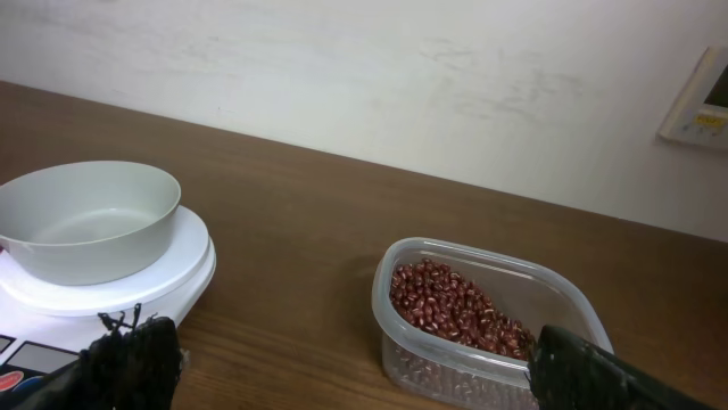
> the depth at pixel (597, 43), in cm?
49.9 cm
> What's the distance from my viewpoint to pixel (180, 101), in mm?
654 mm
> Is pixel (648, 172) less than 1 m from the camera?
yes
